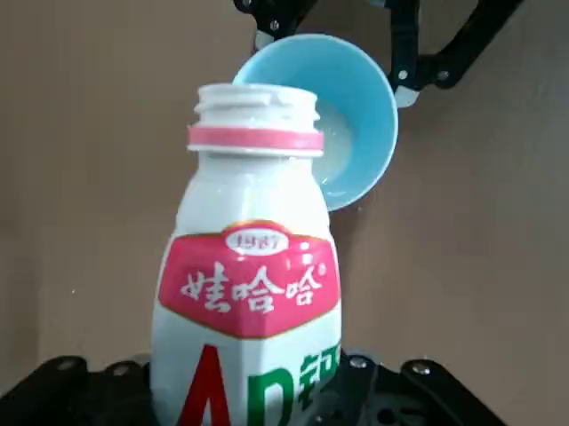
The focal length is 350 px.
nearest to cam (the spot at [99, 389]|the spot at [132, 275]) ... spot at [99, 389]
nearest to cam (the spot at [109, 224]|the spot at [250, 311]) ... spot at [250, 311]
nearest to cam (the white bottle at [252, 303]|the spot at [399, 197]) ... white bottle at [252, 303]
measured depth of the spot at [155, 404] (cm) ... 8
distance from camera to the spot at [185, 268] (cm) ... 9
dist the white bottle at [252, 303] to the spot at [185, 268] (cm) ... 2
